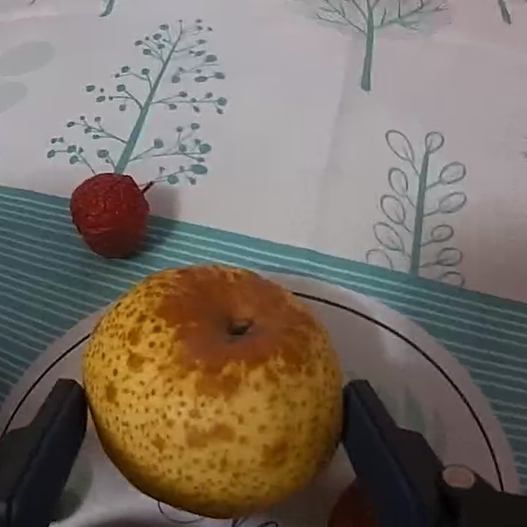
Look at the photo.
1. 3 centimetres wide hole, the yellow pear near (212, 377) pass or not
No.
